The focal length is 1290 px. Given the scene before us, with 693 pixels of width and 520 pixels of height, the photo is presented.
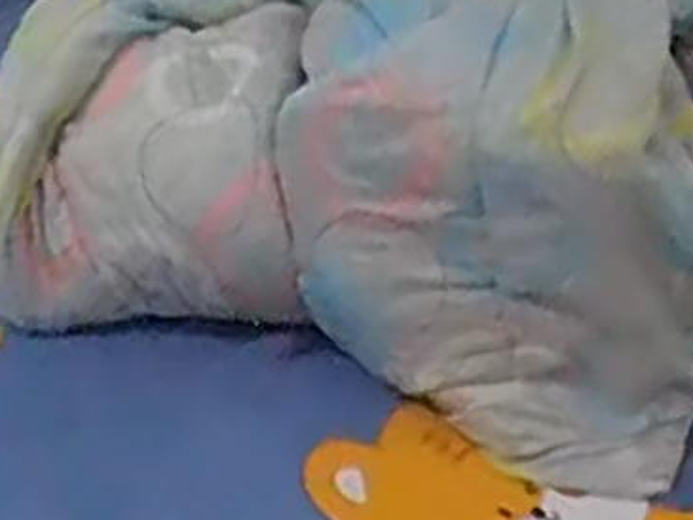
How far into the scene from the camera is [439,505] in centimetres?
96.0

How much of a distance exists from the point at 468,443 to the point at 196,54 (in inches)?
16.65

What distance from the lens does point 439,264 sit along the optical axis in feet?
3.239

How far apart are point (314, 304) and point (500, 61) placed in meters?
0.246

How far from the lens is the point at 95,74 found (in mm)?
1101

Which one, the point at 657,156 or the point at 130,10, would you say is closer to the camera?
the point at 657,156

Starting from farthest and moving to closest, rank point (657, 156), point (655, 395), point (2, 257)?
point (2, 257)
point (655, 395)
point (657, 156)

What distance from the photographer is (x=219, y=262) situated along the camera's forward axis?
3.504ft

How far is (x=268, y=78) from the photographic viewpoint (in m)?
1.095

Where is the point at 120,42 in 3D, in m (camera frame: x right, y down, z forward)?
(-0.195, -0.187, 1.125)

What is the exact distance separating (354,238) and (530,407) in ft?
0.621

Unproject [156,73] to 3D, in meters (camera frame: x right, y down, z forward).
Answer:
(-0.164, -0.161, 1.122)

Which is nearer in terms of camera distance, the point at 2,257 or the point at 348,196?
the point at 348,196

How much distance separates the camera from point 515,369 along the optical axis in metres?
0.990

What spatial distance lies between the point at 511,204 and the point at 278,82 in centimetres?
26.5

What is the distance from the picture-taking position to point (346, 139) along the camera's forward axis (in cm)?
96.7

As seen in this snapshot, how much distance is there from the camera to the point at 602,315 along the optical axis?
0.947 metres

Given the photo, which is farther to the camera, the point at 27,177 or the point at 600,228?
the point at 27,177

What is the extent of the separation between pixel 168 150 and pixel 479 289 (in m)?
0.284

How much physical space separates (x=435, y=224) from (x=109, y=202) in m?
0.282

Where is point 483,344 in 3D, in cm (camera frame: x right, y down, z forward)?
(10.5, 6.5, 99.3)

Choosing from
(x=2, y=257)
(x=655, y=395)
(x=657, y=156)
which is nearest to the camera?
(x=657, y=156)

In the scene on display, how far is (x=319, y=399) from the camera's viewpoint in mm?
1108
